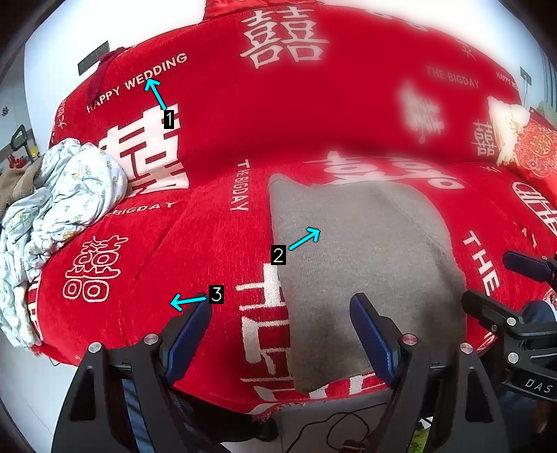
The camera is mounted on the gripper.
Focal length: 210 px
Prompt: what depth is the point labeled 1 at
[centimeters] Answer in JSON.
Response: {"value_cm": 45.5}

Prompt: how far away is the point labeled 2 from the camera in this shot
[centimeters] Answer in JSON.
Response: {"value_cm": 21.4}

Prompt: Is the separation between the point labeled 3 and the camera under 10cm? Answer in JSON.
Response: {"value": false}

